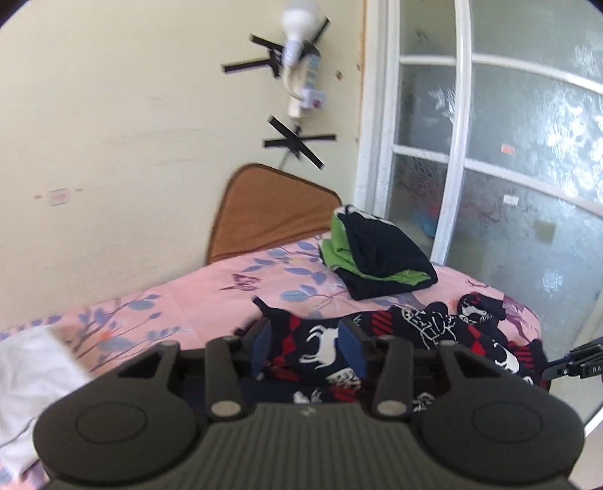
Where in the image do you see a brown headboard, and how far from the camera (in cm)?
[271,211], 58.7 cm

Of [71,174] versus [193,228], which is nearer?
[71,174]

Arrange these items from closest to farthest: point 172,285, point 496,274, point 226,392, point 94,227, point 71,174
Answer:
point 226,392 < point 71,174 < point 94,227 < point 172,285 < point 496,274

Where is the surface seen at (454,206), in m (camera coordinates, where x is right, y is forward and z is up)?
(0.353, 0.611, 0.125)

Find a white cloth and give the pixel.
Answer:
[34, 381]

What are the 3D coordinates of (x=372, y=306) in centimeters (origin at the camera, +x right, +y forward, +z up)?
(10.5, 44.8, -7.7)

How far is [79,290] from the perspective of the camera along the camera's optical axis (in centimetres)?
35.4

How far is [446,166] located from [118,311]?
0.78 meters

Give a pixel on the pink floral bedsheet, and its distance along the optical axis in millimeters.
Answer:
(158,302), 431 millimeters

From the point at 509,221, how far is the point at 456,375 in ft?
2.06

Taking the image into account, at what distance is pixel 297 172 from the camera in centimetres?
62.0

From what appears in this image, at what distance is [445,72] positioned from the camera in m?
0.53

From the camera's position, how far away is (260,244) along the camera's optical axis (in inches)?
23.31

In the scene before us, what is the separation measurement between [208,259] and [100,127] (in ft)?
1.06

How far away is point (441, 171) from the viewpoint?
0.64m

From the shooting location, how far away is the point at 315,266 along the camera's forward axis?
21.68 inches

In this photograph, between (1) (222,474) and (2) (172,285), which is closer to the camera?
(1) (222,474)

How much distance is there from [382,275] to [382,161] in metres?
0.41

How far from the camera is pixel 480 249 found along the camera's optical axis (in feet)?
1.96

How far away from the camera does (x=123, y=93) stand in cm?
30.7
